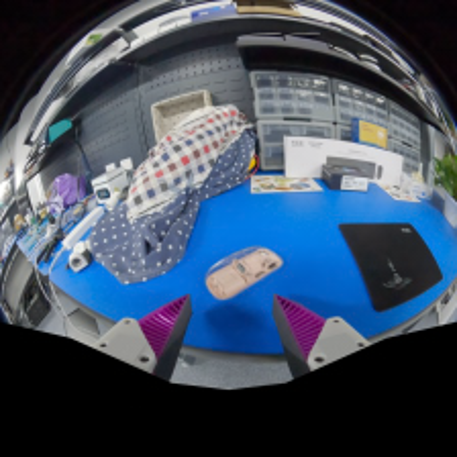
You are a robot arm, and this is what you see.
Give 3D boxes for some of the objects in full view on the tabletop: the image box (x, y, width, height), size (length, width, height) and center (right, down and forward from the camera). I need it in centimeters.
- beige computer mouse: [206, 249, 78, 51], [10.9, 4.1, 1.8], [2.4, 6.2, 24.5] cm

